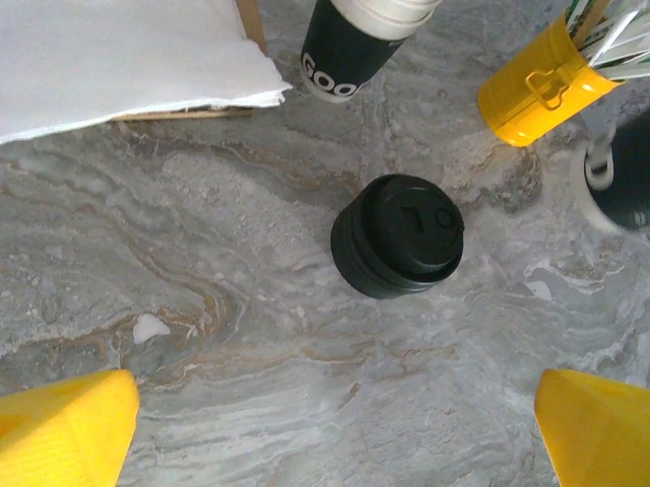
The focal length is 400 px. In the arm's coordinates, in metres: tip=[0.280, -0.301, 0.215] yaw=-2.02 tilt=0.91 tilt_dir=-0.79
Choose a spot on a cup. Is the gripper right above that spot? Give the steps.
Cup: pixel (546, 83)
Going straight down, the gripper lands at: (215, 403)
Offset right in the picture ≈ 0.269 m
Offset up in the picture ≈ 0.290 m
Picture right, in the arm's axes = (cos(yaw), sin(yaw)) = (cos(-2.02), sin(-2.02)) = (-0.434, -0.901)
Picture up, in the arm's axes = (-sin(yaw), cos(yaw)) = (0.901, -0.434)
Move = offset right × picture right + offset up × picture up = 0.269 × (-0.434, -0.901) + 0.290 × (0.901, -0.434) = (0.145, -0.368) m
New position = tip + move = (0.280, -0.301) + (0.145, -0.368) = (0.425, -0.669) m
Distance to move = √(0.145² + (-0.368)²) = 0.396 m
Lined up (within 0.02 m)? 0.396 ≥ 0.02, so no
